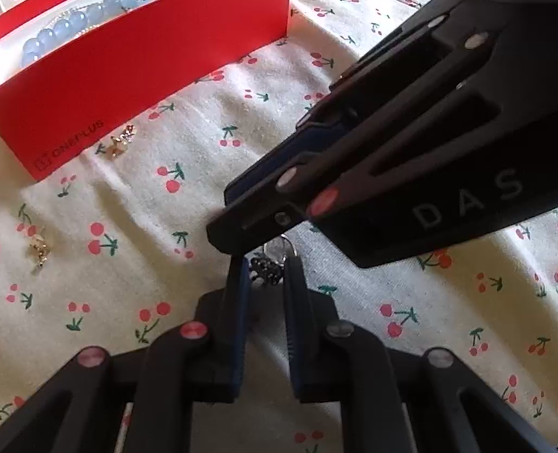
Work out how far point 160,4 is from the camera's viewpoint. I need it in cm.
It's roughly 11.5 cm from the lens.
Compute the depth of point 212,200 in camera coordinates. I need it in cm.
About 14.2 cm.
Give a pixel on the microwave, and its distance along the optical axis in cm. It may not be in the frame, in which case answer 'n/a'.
n/a
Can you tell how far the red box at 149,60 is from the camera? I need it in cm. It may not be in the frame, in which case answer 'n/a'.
Estimated at 13.5 cm.
